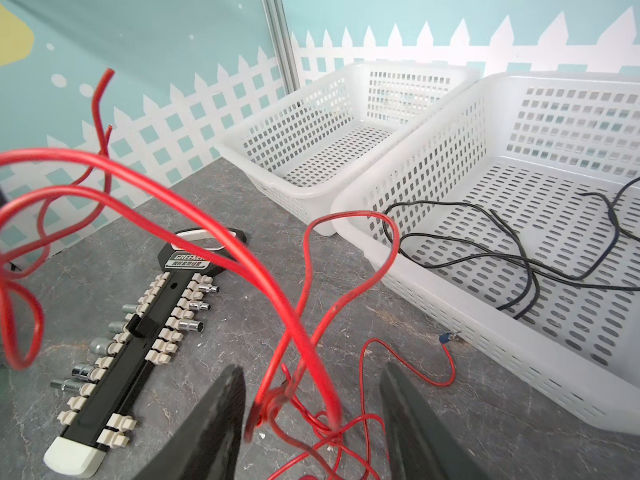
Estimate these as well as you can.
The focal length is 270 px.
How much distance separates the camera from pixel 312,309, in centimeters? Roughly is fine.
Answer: Estimated at 30 centimeters.
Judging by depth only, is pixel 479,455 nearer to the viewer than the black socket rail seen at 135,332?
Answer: Yes
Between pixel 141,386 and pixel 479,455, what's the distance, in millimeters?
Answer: Roughly 308 millimeters in a straight line.
